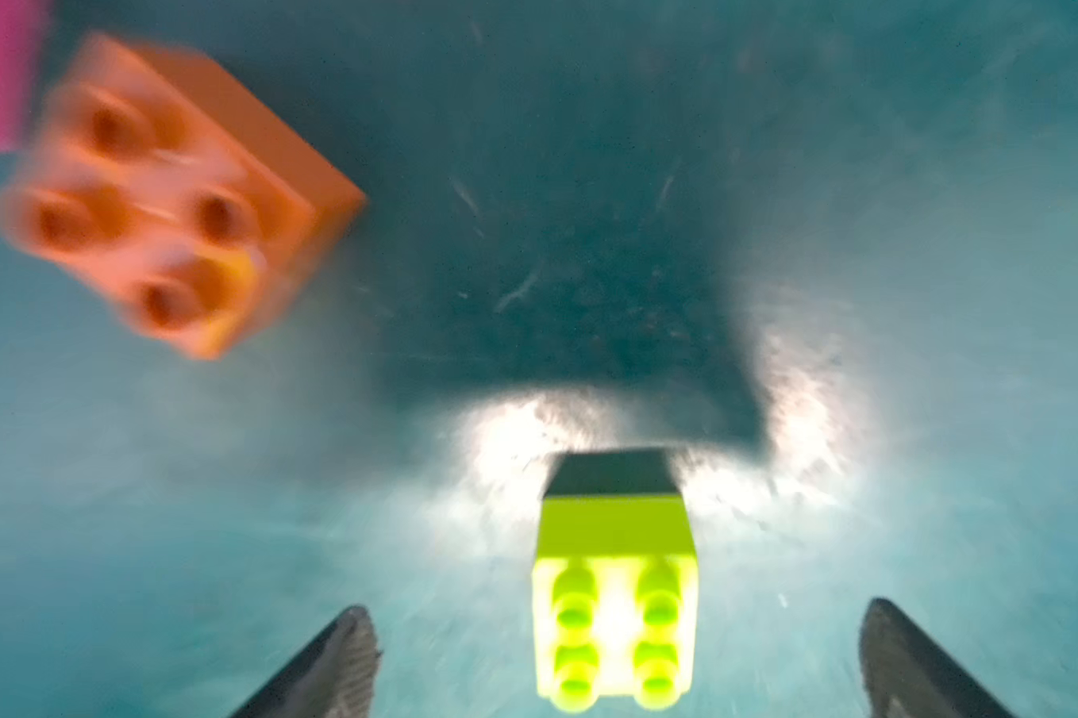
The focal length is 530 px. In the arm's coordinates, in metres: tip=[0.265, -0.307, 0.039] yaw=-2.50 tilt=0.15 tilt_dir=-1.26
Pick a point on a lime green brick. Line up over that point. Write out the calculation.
Lime green brick: at (610, 537)
Going straight down, the gripper lands at: (618, 556)
Gap right in the image: about -0.001 m
Gap up in the image: about 0.001 m
Image right, in the arm's axes = (cos(yaw), sin(yaw)) = (cos(-2.50), sin(-2.50)) = (-0.801, -0.598)
Image up, in the arm's axes = (-sin(yaw), cos(yaw)) = (0.598, -0.801)
Move = gap right * image right + gap up * image up = -0.001 * (-0.801, -0.598) + 0.001 * (0.598, -0.801) = (0.001, 0.000) m
Target = tip + move = (0.265, -0.307) + (0.001, 0.000) = (0.266, -0.307) m
Length of the move = sqrt(0.001^2 + 0.000^2) = 0.001 m
Already lined up (within 0.02 m)? 0.001 < 0.02, so yes
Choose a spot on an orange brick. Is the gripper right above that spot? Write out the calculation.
Orange brick: at (175, 197)
Going straight down, the gripper lands at: (618, 556)
Gap right in the image: about -0.068 m
Gap up in the image: about 0.064 m
Image right, in the arm's axes = (cos(yaw), sin(yaw)) = (cos(-2.50), sin(-2.50)) = (-0.801, -0.598)
Image up, in the arm's axes = (-sin(yaw), cos(yaw)) = (0.598, -0.801)
Move = gap right * image right + gap up * image up = -0.068 * (-0.801, -0.598) + 0.064 * (0.598, -0.801) = (0.093, -0.011) m
Target = tip + move = (0.265, -0.307) + (0.093, -0.011) = (0.358, -0.318) m
Length of the move = sqrt(0.093^2 + (-0.011)^2) = 0.094 m
Lined up (within 0.02 m)? 0.094 >= 0.02, so no
